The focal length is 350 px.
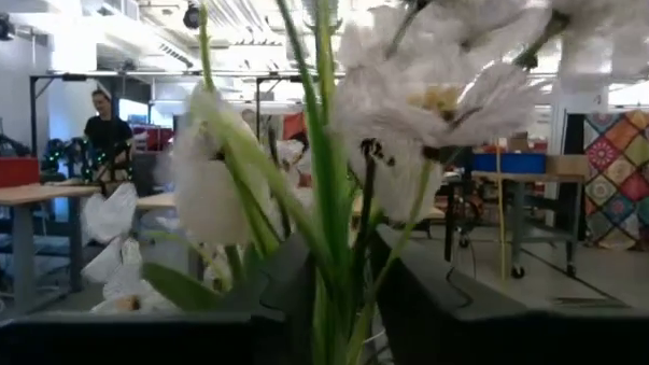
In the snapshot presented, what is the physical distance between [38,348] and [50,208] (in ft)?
11.266

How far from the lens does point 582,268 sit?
3.501 m

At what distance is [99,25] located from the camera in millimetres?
4128

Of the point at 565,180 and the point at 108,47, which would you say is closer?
the point at 565,180

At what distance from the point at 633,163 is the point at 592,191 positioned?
1.758 ft

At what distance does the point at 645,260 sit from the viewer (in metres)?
3.848

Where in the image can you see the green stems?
[335,313]

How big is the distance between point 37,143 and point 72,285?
66.16 inches

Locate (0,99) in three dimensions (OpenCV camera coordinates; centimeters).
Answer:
(-314.3, -80.2, 329.4)

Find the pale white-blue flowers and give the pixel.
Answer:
(427, 88)

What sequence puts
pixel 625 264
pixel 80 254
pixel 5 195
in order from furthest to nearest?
pixel 625 264
pixel 80 254
pixel 5 195

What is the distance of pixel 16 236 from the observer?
87.66 inches

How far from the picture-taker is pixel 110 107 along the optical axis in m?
3.521

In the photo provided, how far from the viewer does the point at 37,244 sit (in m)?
2.731

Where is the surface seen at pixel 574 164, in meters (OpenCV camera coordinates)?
(2.261, -0.165, 3.187)

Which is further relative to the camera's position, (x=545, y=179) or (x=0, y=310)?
(x=545, y=179)

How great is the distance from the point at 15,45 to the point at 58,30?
0.589 m

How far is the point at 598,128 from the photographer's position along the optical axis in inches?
165.30

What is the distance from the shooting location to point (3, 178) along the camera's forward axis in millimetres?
2403
